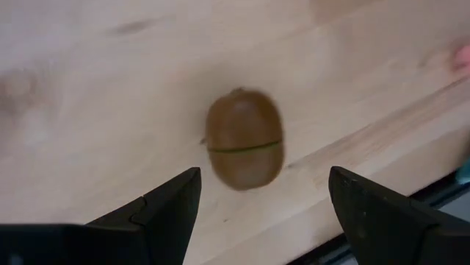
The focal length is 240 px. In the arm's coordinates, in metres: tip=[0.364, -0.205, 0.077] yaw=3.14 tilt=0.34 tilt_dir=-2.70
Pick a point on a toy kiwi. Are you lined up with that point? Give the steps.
Toy kiwi: pixel (244, 148)
Going straight down, the gripper lands at: (239, 158)
Offset right in the picture ≈ 0.003 m
Offset up in the picture ≈ 0.005 m
Picture right, in the arm's axes = (cos(yaw), sin(yaw)) = (cos(3.14), sin(3.14)) = (-1.000, 0.002)
Picture up, in the arm's axes = (-sin(yaw), cos(yaw)) = (-0.002, -1.000)
Move = offset right · picture right + offset up · picture up = 0.003 · (-1.000, 0.002) + 0.005 · (-0.002, -1.000) = (-0.003, -0.005) m
Target = tip + move = (0.364, -0.205) + (-0.003, -0.005) = (0.361, -0.210) m
Distance to move = √((-0.003)² + (-0.005)²) = 0.006 m
Lined up (within 0.02 m)? 0.006 < 0.02, so yes
